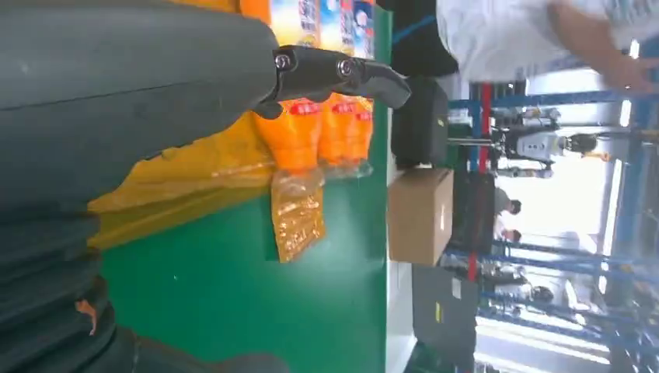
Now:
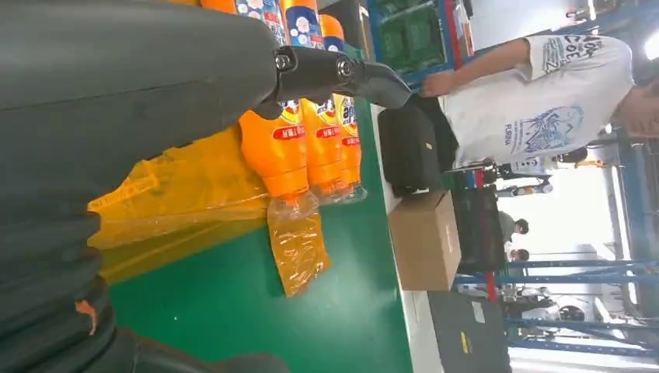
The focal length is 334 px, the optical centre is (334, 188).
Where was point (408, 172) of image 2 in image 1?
[414, 145]
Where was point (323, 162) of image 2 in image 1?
[334, 138]
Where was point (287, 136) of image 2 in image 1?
[302, 112]
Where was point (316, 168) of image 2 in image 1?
[327, 142]
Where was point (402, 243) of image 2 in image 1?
[397, 216]
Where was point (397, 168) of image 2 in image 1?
[405, 141]
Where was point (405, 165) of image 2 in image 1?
[413, 140]
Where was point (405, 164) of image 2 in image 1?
[413, 138]
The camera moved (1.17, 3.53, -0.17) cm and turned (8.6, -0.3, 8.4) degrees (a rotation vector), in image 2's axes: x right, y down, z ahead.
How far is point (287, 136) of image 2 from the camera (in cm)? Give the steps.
Same point in image 1: (302, 112)
Lens distortion: small
With the camera's turn undone = (302, 112) rotated by (-8.6, 0.3, -8.4) degrees = (298, 168)
Disparity in y = 168 - 136 = 32 px
Pixels from centre = 168 - 188 = -20 px
Depth = (focal length * move down - pixels from centre * move ahead) / disparity = (334 * 3.53 - (-20) * (-0.17)) / 32 = (1179.02 - 3.4) / 32 = 1175.62 / 32 = 36.7 cm
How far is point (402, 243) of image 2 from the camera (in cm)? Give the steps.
Same point in image 1: (397, 216)
Lens distortion: small
With the camera's turn undone = (397, 216) rotated by (-8.6, 0.3, -8.4) degrees = (407, 257)
Disparity in y = 257 - 243 = 14 px
Pixels from centre = 257 - 188 = 69 px
Depth = (focal length * move down - pixels from centre * move ahead) / disparity = (334 * 3.53 - 69 * (-0.17)) / 14 = (1179.02 - (-11.73)) / 14 = 1190.75 / 14 = 85.1 cm
